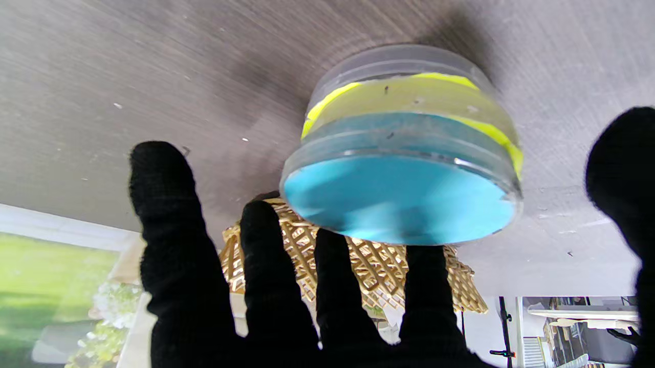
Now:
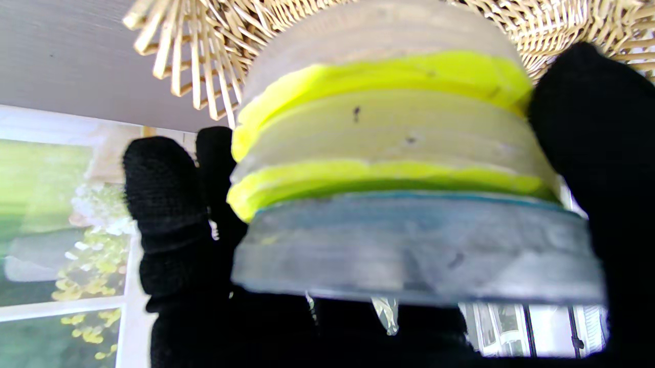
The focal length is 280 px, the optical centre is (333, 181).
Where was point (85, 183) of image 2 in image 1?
[107, 282]
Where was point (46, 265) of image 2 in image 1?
[62, 350]
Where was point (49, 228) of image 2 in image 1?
[72, 319]
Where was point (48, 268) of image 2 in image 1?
[63, 352]
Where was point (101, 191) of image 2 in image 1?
[117, 289]
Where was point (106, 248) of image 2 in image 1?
[108, 339]
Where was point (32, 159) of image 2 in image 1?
[74, 260]
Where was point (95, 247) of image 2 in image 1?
[100, 337]
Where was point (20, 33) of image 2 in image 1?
[115, 209]
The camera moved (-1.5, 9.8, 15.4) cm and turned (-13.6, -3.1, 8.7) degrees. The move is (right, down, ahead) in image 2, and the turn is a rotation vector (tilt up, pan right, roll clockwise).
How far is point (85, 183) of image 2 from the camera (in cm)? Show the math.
Match in image 1: (107, 282)
Lens distortion: small
Without the rotation = (107, 282) rotated by (13.6, 3.1, -8.7) degrees = (155, 237)
Disparity in x = 155 − 85 = 70 px
Pixels from centre = 155 − 333 = -178 px
Depth = (focal length × move right − pixels from centre × move ahead) ÷ disparity = (280 × (-1.5) − (-178) × 15.4) ÷ 70 = (-420 − (-2741.2)) ÷ 70 = 2321.2 ÷ 70 = 33.2 cm
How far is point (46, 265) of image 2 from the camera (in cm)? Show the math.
Match in image 1: (62, 350)
Lens distortion: too large to triangulate
Depth ≈ 28.9 cm
